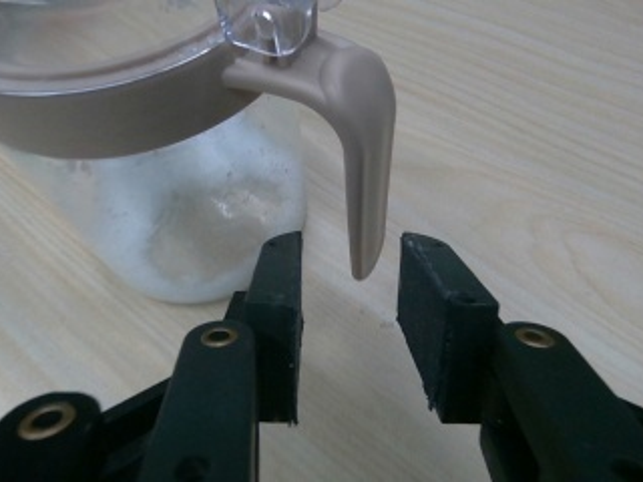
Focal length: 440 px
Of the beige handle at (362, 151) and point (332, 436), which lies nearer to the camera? the beige handle at (362, 151)
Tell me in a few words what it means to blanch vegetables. Boil briefly, then chill in ice water.
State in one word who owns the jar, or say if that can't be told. Unknown
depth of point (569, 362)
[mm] about 65 mm
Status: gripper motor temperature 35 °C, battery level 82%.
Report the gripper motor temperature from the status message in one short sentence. The gripper motor temperature is 35 °C.
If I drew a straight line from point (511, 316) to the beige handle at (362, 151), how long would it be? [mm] about 93 mm
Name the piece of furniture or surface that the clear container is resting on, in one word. Table
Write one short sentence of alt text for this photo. A black two-fingered gripper reaches toward the beige handle of a clear jar on a light wood surface.
